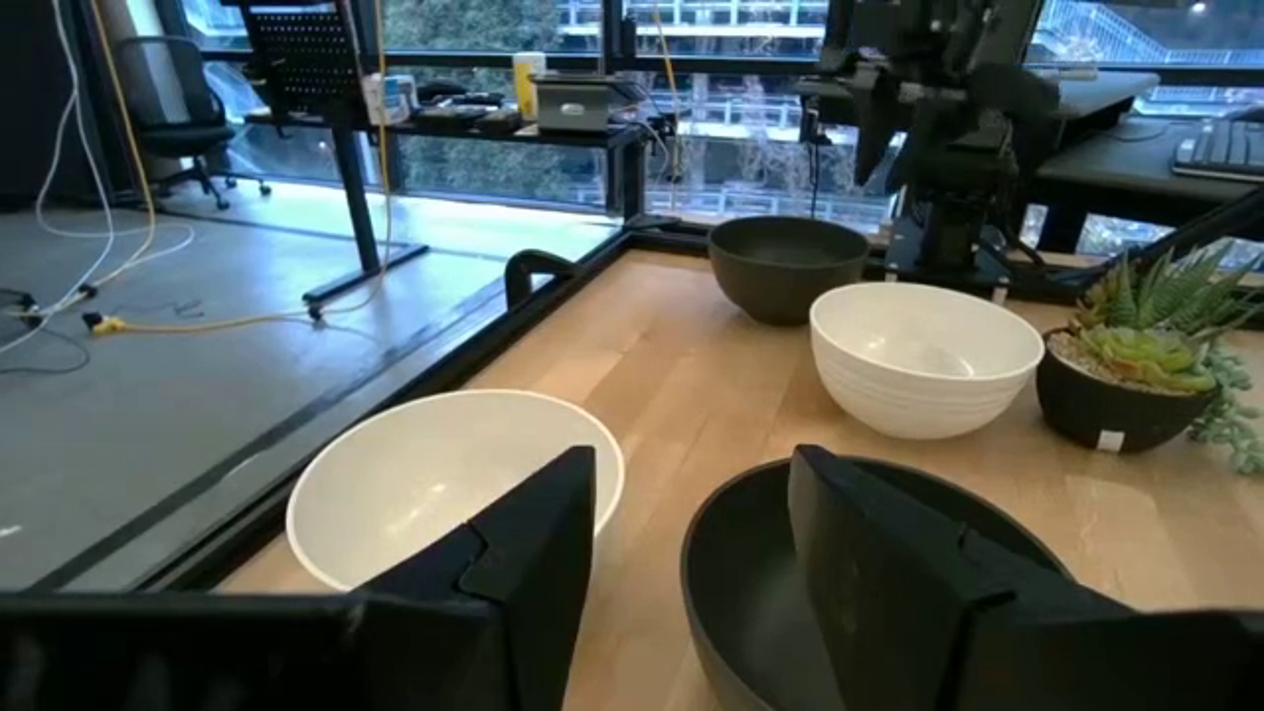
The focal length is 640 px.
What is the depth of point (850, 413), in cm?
48.1
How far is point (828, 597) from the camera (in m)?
0.089
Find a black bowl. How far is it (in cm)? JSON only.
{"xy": [753, 621], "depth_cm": 29.8}
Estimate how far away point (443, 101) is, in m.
2.352
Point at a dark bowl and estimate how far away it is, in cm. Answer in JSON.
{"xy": [818, 247], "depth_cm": 69.4}
